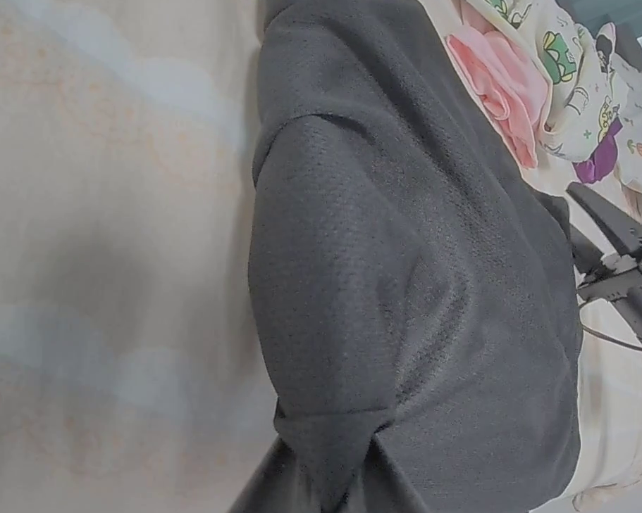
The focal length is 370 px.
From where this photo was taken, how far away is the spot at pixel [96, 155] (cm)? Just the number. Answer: 8.3
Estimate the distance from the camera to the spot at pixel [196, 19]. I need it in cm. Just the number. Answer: 10.6
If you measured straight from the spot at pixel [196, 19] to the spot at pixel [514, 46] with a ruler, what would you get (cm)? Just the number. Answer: 26.2
